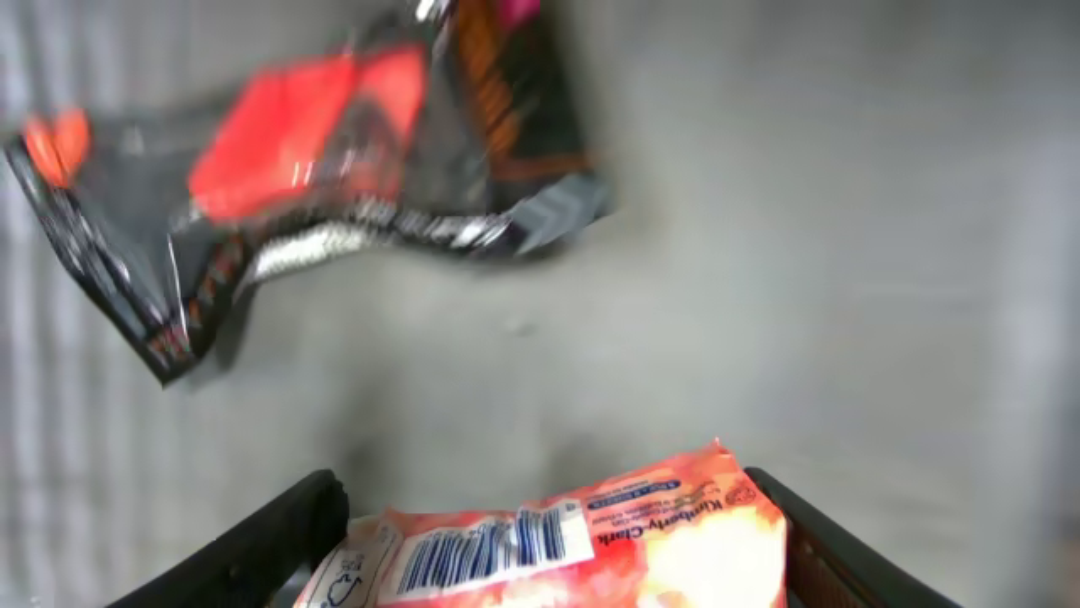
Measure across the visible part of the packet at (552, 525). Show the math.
Physical span ~ 6.5 cm
Edge pixels: (351, 525), (785, 525)
Apparent span = 785 - 351 = 434 px
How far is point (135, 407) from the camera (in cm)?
15.7
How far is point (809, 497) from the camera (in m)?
0.180
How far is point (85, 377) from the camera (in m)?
0.155
